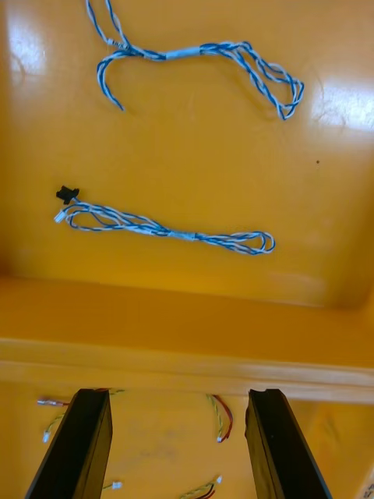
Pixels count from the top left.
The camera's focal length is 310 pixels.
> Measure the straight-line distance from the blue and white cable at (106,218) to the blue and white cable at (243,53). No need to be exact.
5 inches.
